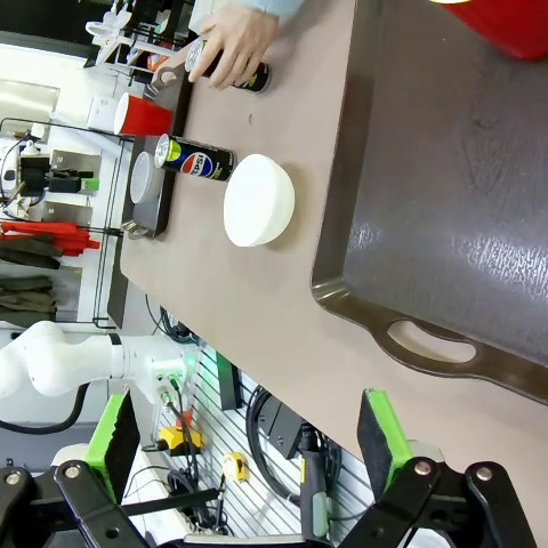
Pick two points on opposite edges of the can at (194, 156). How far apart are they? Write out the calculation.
True size ≈ 4.6 cm
Opposite edges: (191, 173), (198, 143)
Apparent size = sqrt((198 - 191)^2 + (173 - 143)^2) = 31 px
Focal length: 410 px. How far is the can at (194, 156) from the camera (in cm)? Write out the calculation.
Depth = focal length * true size / apparent size = 410 * 4.6 / 31 = 60.8 cm
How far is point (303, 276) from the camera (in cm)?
46.7
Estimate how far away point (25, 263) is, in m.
3.613
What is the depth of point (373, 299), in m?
0.372
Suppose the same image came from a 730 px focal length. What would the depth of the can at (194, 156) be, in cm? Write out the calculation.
Depth = focal length * true size / apparent size = 730 * 4.6 / 31 = 108.3 cm
